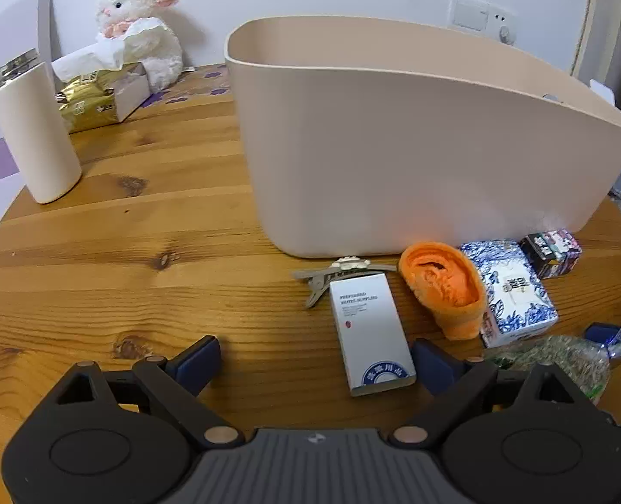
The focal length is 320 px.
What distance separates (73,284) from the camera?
7.16 inches

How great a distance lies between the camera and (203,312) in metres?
0.171

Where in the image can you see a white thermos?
(36, 133)

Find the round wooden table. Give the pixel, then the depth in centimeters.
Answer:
[144,263], 19.5 centimeters

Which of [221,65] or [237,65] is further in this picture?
[221,65]

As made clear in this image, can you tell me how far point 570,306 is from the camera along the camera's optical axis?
170mm

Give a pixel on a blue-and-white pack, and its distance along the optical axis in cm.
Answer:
(511, 293), 15.3 cm

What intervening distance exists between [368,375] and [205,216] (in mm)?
158

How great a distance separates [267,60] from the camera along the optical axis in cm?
25.2

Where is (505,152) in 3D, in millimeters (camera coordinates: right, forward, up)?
(92, 128, 48)

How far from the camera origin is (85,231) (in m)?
0.217

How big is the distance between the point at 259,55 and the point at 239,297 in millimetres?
206

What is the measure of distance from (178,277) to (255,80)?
0.418 ft

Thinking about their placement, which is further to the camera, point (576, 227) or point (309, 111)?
point (576, 227)

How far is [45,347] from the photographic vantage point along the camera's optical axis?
5.81 inches

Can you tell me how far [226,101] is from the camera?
37.5 centimetres

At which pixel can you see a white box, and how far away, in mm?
[370, 328], 150 mm

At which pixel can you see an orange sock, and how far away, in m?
(446, 285), 0.163 m

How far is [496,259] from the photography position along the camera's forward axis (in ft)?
0.556

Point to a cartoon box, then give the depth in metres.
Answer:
(552,252), 0.173 metres

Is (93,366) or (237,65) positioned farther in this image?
(237,65)

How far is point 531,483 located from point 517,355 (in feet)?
0.397

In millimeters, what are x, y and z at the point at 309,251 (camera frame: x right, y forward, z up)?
(-1, 183, 0)
